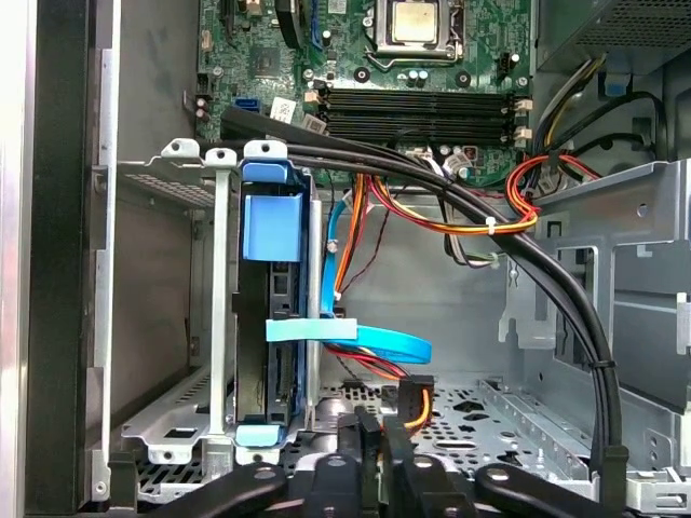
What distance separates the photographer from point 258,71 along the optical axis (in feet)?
1.02

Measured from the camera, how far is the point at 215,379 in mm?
174

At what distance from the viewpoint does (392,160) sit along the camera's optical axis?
248 mm

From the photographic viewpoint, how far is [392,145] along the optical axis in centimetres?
28.9

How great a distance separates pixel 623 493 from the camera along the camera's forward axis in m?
0.16

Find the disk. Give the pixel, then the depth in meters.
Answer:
(254, 372), 0.175 meters

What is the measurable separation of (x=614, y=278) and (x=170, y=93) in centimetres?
27.6

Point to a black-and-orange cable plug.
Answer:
(418, 394)

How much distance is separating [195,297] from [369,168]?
16.8cm

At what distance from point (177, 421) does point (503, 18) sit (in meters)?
0.34

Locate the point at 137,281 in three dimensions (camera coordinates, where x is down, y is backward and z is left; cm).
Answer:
(0.9, -23.2, 11.4)

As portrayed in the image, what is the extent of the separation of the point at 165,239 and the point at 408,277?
0.574ft

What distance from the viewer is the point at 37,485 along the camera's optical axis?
0.499 ft

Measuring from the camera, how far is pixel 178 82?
27.9 cm

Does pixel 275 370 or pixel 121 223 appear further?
pixel 121 223

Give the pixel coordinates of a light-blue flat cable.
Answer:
(373, 338)

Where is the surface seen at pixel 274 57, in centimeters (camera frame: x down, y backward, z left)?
(-15.1, -31.0, 5.2)

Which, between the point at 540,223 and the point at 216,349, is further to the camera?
the point at 540,223

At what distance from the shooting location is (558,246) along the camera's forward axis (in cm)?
26.9

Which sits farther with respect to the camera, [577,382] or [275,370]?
[577,382]
